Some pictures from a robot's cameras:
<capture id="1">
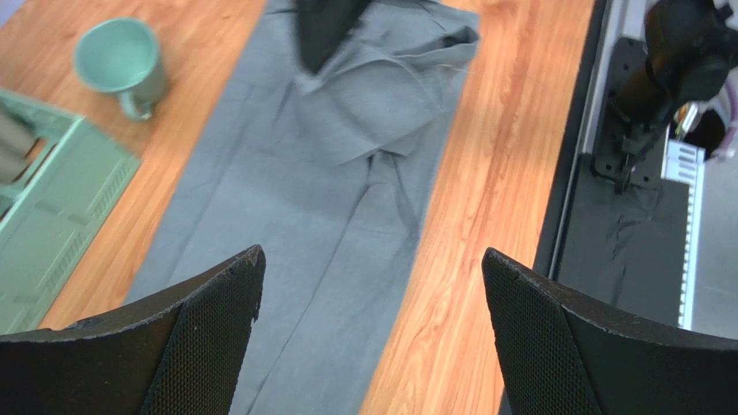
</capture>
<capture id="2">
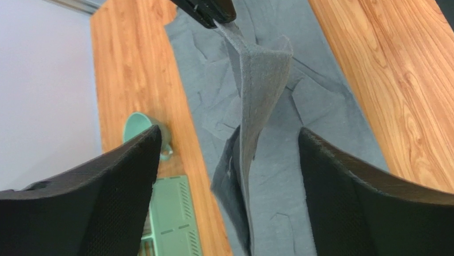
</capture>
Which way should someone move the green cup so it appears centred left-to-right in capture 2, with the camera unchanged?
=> right
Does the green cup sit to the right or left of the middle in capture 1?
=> left
